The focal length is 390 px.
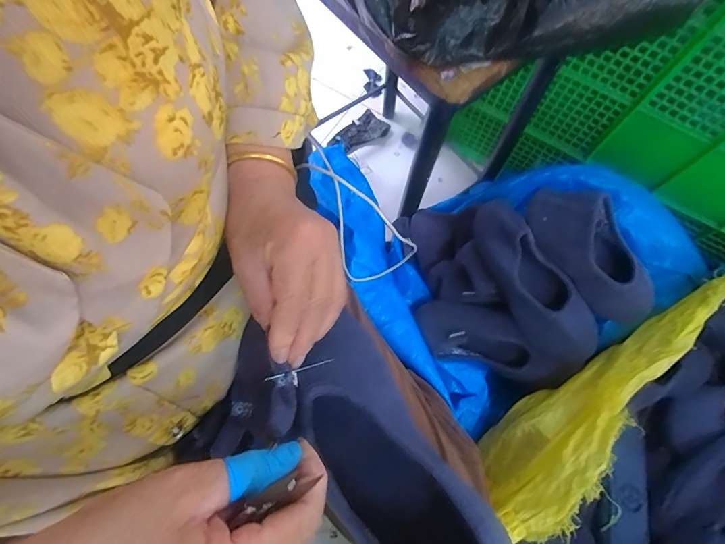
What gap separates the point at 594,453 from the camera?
0.435 metres

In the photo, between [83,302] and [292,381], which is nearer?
[83,302]

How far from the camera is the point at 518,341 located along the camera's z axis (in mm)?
555

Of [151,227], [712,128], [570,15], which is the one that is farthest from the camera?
[712,128]

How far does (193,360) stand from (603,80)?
77.0cm

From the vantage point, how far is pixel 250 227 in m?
0.258

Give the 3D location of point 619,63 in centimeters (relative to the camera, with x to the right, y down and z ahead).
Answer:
(41.7, -33.9, 63.1)

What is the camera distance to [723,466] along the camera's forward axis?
1.797ft

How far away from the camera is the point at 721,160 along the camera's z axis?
66.4 cm

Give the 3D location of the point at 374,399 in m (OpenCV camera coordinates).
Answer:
(0.008, 0.088, 0.268)

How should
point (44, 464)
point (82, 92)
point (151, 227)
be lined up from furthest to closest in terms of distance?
point (44, 464) > point (151, 227) > point (82, 92)

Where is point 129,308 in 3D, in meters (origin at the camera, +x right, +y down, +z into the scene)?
(-0.108, 0.017, 0.180)

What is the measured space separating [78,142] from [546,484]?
480 mm

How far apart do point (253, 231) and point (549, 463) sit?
0.420 meters

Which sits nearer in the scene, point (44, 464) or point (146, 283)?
point (146, 283)

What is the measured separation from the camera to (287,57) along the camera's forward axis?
286 millimetres

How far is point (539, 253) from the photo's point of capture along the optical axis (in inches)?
19.85

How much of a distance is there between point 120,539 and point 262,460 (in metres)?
0.066

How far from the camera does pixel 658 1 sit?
0.362 meters

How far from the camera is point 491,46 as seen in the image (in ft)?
1.173

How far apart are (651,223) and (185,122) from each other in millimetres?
723

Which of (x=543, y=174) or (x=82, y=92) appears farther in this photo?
(x=543, y=174)

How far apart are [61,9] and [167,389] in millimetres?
213
